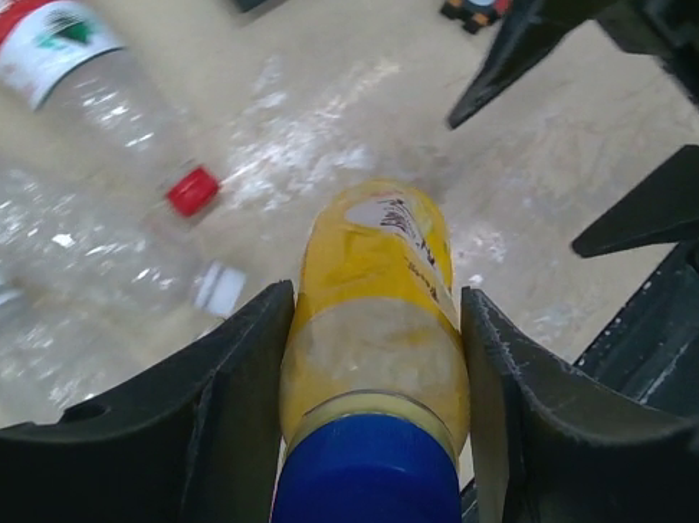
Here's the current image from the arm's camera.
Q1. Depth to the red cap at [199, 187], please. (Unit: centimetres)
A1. ~34.6 cm

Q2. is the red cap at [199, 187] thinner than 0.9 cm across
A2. No

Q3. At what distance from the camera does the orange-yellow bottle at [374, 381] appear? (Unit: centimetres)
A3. ~10.6 cm

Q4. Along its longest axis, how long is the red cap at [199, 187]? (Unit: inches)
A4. ~1.2 in

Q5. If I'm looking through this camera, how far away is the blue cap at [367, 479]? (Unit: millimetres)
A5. ~85 mm

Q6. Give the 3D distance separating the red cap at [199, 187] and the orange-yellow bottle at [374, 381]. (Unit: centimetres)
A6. ~27.3 cm

